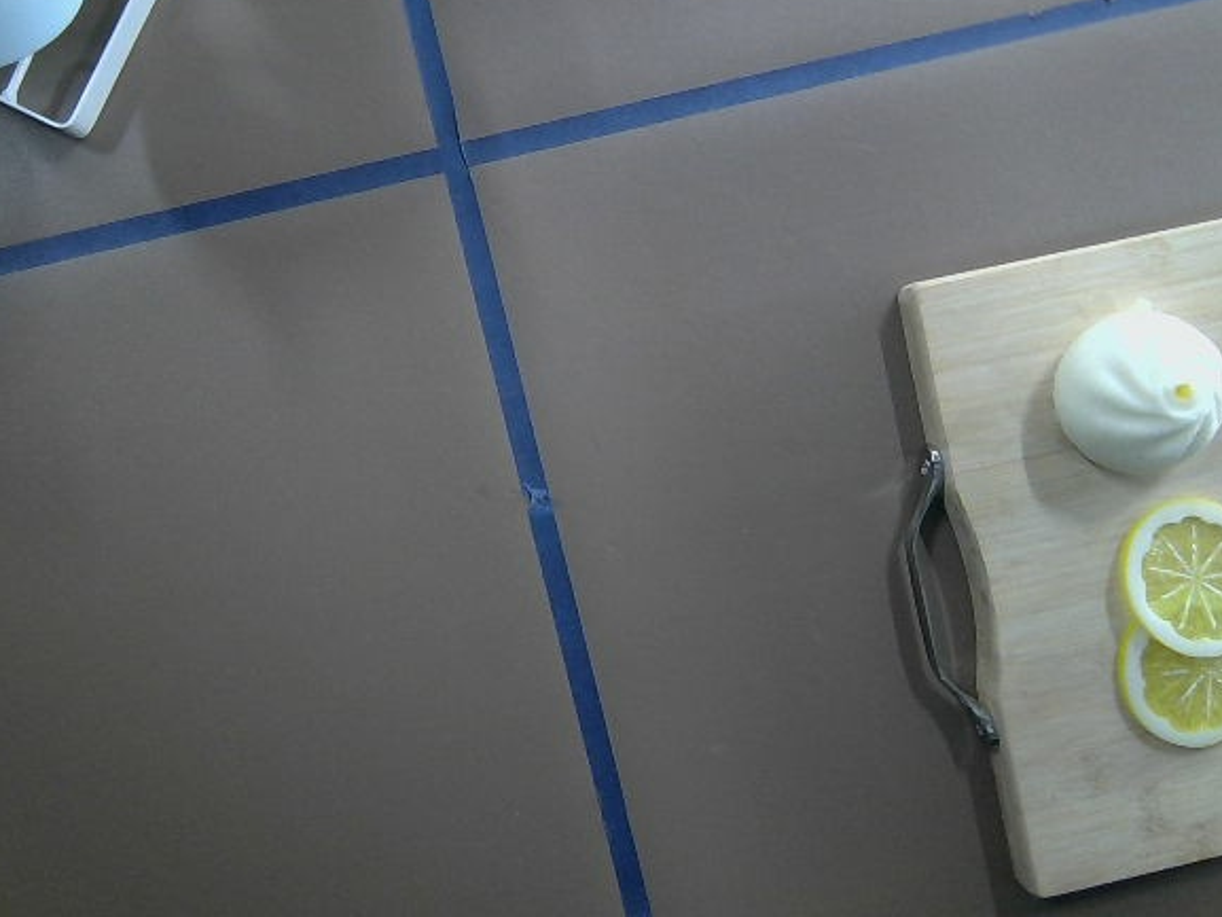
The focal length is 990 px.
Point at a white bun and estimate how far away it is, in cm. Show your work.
Pixel: (1142, 388)
Edges: (1077, 450), (1204, 335)
Size in the image = sqrt((1204 - 1077)^2 + (450 - 335)^2) = 171 px
Actual size ≈ 5.9 cm
Depth = focal length * actual size / size in the image = 990 * 5.9 / 171 = 34.2 cm
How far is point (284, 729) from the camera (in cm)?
37.5
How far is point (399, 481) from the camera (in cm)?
37.7
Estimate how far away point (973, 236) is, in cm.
38.8
